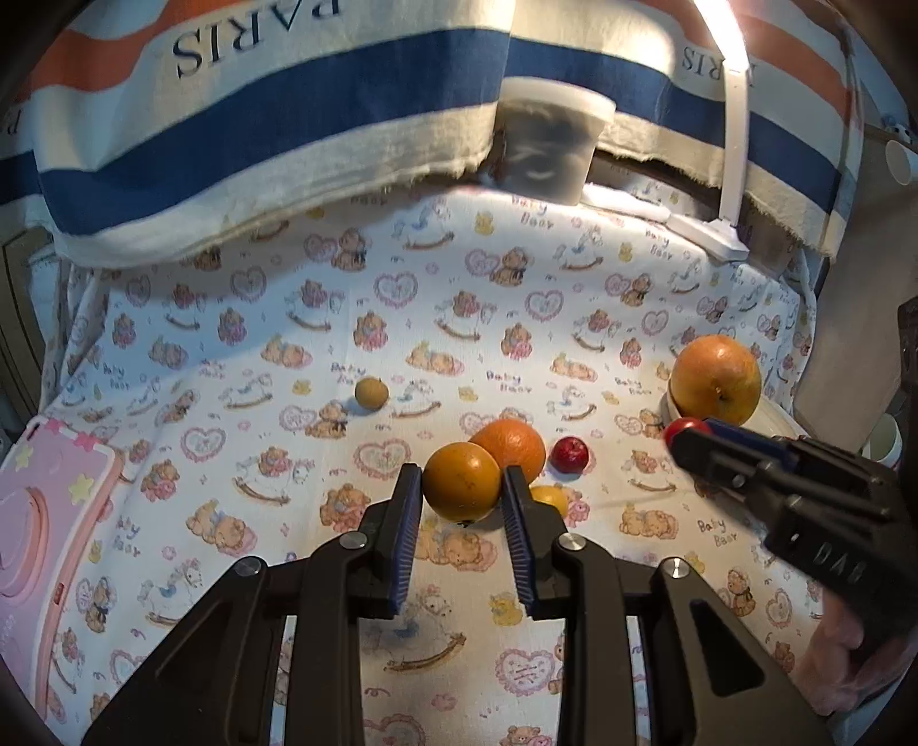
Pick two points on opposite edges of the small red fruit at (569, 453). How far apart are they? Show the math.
True size ~ 2.5 cm
Edge pixels: (569, 436), (569, 474)
Size in pixels = 474 - 436 = 38 px
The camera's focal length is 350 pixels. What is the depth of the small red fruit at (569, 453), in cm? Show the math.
Distance from the camera = focal length * true size / size in pixels = 350 * 2.5 / 38 = 23.0 cm
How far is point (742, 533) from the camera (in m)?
0.185
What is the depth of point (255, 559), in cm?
6.3
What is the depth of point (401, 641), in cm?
12.9
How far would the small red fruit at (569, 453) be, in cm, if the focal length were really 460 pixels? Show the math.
Distance from the camera = focal length * true size / size in pixels = 460 * 2.5 / 38 = 30.3 cm
